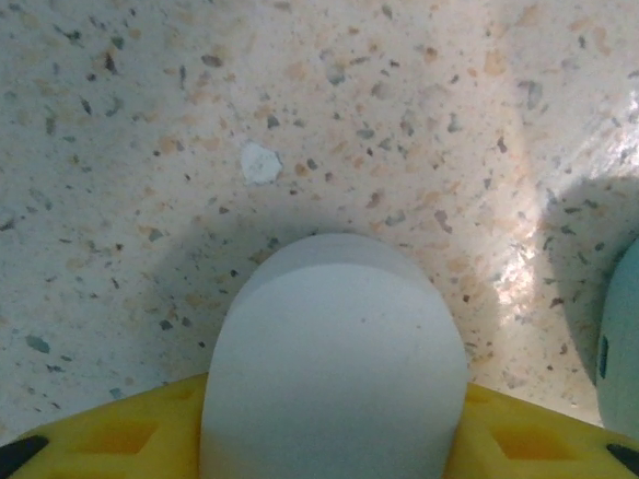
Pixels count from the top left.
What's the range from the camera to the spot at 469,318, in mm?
88
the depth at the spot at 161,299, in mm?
89
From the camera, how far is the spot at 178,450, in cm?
6.1
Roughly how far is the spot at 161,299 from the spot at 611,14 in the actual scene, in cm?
9.8
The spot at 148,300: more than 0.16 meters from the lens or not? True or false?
false
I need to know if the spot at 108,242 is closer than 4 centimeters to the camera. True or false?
false
